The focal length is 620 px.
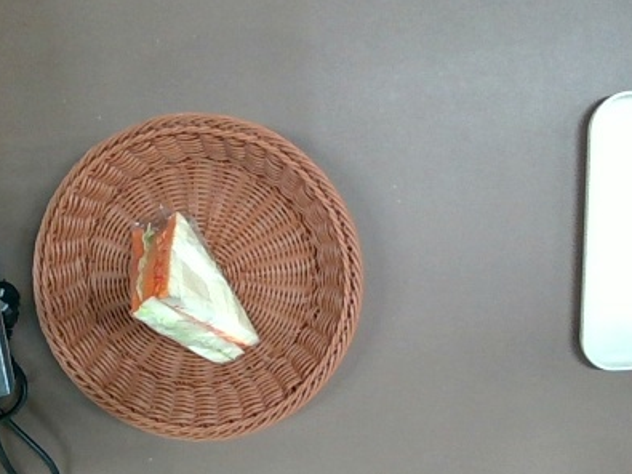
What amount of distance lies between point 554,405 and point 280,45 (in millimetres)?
444

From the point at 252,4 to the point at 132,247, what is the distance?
245 mm

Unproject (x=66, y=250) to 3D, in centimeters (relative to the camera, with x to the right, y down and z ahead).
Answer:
(-22.7, 1.2, 54.5)

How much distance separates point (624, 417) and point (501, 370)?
0.14 meters

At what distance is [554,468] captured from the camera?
2.128 feet

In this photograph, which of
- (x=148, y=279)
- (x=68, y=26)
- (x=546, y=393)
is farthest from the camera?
(x=546, y=393)

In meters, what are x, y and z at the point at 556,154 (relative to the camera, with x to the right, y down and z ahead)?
(0.222, -0.075, 0.614)

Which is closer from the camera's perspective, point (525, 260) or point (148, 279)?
point (148, 279)

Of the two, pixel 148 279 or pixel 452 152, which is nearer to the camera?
pixel 148 279

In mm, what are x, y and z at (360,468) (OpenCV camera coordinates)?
(46, 238, 630)

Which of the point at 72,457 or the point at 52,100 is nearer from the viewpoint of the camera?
the point at 52,100

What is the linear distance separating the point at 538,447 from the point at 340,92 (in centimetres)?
40.8

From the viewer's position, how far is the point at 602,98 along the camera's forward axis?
612 mm

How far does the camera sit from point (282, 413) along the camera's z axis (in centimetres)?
55.9

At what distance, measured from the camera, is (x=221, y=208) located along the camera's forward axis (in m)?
0.57

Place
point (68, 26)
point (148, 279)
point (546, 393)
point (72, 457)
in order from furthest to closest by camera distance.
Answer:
1. point (546, 393)
2. point (72, 457)
3. point (68, 26)
4. point (148, 279)

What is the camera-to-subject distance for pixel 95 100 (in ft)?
1.86

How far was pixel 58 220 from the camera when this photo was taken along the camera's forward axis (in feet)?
1.72

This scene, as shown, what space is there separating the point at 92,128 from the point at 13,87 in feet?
0.27

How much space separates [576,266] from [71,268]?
0.48m

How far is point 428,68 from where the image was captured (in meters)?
0.59

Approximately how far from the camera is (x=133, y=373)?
578mm

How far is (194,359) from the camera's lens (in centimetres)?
58.7
